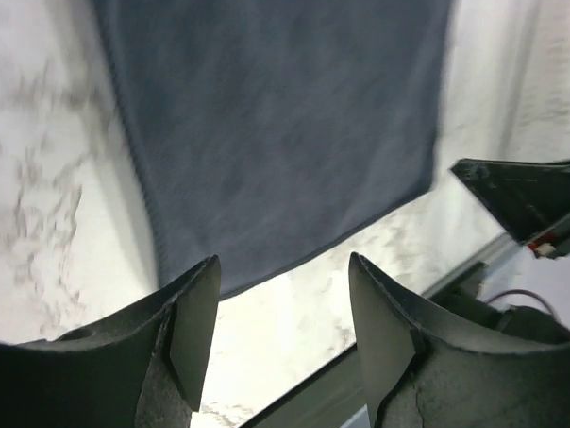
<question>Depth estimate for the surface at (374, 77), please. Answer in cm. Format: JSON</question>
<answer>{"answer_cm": 28.5}</answer>
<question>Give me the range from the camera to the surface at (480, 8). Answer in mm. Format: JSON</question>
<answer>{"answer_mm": 346}</answer>
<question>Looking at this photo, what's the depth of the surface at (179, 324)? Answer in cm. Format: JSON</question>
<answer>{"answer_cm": 9.3}</answer>
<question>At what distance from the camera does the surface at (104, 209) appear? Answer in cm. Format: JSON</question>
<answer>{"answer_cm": 19.7}</answer>
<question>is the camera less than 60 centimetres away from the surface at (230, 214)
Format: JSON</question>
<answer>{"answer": true}</answer>
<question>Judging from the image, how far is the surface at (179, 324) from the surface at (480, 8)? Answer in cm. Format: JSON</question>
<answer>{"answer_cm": 39.7}</answer>
